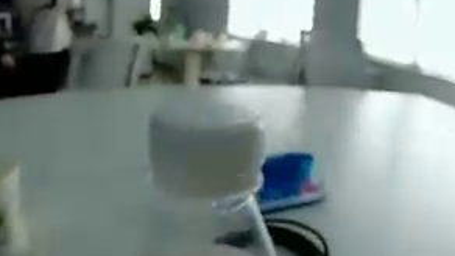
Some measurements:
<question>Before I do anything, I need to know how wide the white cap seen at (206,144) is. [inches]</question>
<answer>Maybe 1.2 in.</answer>
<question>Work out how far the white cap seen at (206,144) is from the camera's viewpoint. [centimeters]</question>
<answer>Roughly 8.2 cm.</answer>
